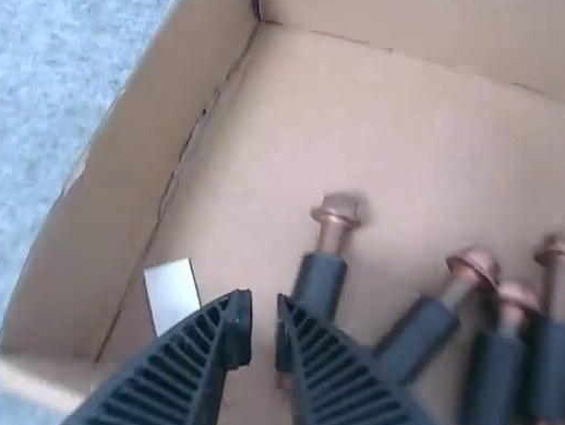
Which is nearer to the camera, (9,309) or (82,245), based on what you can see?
(9,309)

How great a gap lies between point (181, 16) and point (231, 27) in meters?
0.043

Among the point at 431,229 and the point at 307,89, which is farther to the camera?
the point at 307,89

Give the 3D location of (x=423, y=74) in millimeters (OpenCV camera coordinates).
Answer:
(64, -62, 224)

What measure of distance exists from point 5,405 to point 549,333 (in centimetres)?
19.7

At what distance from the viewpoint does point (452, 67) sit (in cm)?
22.4

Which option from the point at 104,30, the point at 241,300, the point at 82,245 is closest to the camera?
the point at 241,300

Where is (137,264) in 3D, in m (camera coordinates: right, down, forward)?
(-0.056, 0.020, 0.192)

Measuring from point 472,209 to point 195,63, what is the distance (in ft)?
0.412

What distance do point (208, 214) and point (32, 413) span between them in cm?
9.7

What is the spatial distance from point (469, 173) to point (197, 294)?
0.123m

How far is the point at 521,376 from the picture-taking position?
17.1 centimetres

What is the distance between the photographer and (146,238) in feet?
0.639

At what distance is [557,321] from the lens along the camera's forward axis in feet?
0.565

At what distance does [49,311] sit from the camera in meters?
0.144

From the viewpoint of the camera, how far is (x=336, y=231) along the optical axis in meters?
0.184

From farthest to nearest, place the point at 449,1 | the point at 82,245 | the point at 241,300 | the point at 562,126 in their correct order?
1. the point at 562,126
2. the point at 449,1
3. the point at 82,245
4. the point at 241,300

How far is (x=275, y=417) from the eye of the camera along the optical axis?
17.6 cm

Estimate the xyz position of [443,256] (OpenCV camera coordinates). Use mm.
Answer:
(65, 18, 196)

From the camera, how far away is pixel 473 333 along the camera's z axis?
0.185m

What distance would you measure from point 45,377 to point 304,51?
16.9 centimetres

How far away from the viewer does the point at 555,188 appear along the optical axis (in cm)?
20.6
